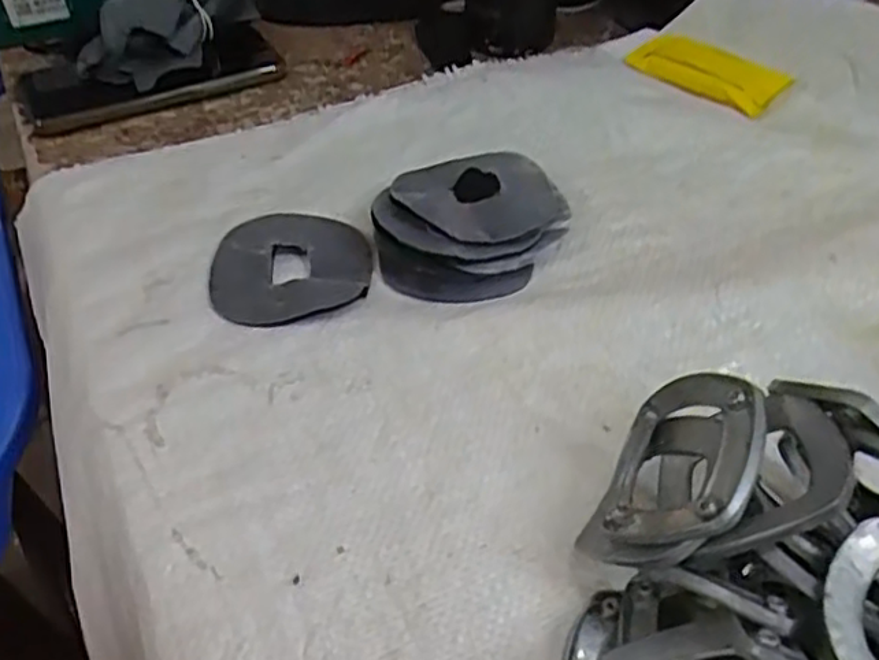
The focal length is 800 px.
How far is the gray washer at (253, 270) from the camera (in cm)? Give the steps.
Opposite edges: (209, 270), (372, 270)
True size ≈ 7.9 cm
Size in the image = 372 − 209 = 163 px
Depth = focal length × true size / size in the image = 800 × 7.9 / 163 = 38.8 cm
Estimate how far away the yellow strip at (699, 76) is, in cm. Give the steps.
Opposite edges: (638, 46), (774, 98)
True size ≈ 9.6 cm
Size in the image = √((774 − 638)² + (98 − 46)²) = 146 px
Depth = focal length × true size / size in the image = 800 × 9.6 / 146 = 52.6 cm
